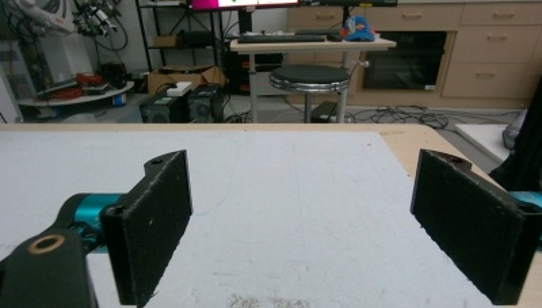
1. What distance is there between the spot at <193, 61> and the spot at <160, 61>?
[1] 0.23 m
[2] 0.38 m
[2]
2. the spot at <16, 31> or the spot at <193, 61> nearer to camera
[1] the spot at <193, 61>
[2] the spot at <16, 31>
[2]
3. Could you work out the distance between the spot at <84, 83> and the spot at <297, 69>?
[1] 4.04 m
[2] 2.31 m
[2]
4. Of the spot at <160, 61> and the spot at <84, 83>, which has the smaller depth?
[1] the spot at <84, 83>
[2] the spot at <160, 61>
[1]
